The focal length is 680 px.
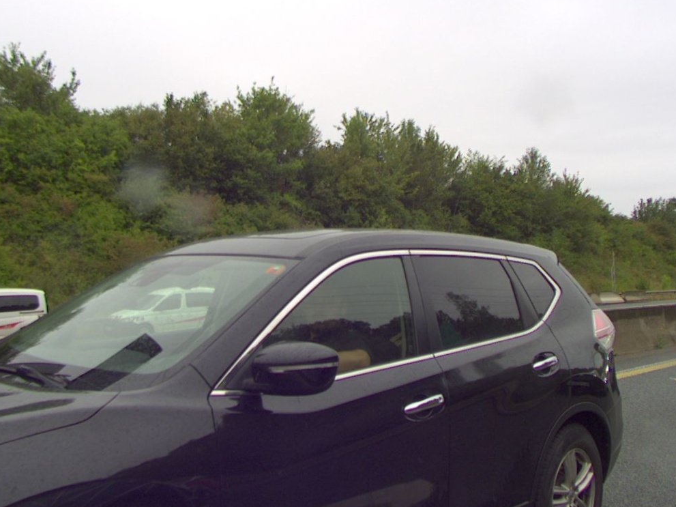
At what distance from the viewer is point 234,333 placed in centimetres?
381

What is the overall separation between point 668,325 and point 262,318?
42.2ft

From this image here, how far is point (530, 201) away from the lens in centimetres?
5991

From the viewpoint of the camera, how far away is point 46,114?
37173 millimetres

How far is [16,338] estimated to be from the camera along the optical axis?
301 centimetres

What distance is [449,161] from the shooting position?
61.9 metres

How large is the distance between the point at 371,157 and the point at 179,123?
599 inches

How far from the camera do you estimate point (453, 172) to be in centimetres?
5957

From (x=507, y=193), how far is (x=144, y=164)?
33.2 metres

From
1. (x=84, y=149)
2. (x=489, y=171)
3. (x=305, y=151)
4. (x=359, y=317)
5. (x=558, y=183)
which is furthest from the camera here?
(x=558, y=183)

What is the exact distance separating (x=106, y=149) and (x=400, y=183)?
68.1 feet

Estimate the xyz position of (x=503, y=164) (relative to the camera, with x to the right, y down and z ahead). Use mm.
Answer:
(14234, -7471, 60506)

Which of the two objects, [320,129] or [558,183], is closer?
[320,129]

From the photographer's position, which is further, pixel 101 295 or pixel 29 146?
pixel 29 146

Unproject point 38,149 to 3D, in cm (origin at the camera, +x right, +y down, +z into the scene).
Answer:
(-1498, -503, 3280)

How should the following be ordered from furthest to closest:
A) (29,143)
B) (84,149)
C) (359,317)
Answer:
(84,149) > (29,143) > (359,317)

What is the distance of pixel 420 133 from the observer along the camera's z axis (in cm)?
6040

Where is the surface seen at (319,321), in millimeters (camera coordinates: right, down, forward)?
(-87, 287, 2988)

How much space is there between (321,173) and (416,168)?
37.9ft

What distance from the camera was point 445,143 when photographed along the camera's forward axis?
193 ft

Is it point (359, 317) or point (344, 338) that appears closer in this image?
point (359, 317)

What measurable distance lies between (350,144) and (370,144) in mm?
2049

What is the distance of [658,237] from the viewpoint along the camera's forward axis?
83418 millimetres
